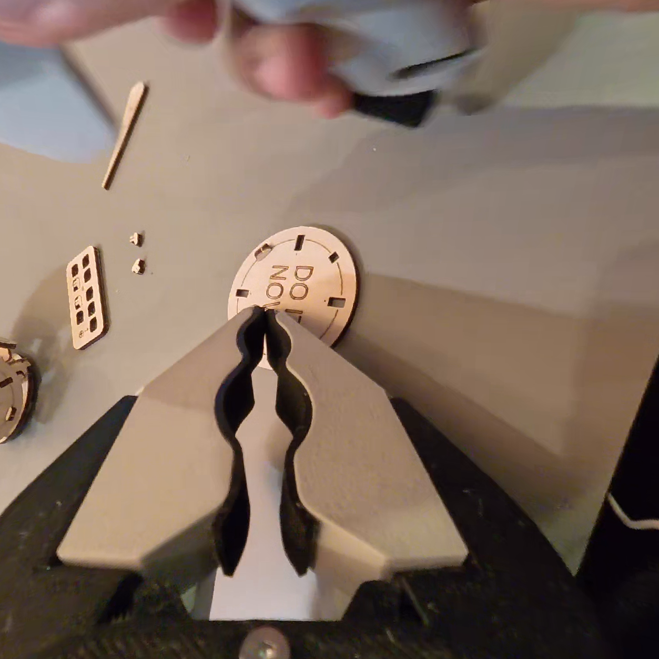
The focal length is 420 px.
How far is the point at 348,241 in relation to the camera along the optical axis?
0.151 m

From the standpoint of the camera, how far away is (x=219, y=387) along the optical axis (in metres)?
0.096

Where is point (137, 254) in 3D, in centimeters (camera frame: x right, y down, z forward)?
(-9.7, -3.7, 20.2)

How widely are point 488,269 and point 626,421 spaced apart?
5.0 cm

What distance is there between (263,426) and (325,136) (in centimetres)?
11.0

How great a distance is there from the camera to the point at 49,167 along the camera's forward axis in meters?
0.263

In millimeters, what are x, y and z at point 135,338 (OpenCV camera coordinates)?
(-91, 4, 187)

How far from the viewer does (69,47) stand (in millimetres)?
287

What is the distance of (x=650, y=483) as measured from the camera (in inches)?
3.97

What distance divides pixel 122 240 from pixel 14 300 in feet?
0.343

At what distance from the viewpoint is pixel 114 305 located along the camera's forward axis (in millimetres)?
200

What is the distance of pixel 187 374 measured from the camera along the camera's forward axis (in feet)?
0.323

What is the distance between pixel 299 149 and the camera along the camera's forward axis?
0.171 metres

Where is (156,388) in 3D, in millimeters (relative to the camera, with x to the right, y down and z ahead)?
(-41, 14, 93)

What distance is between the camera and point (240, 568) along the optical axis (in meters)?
0.135
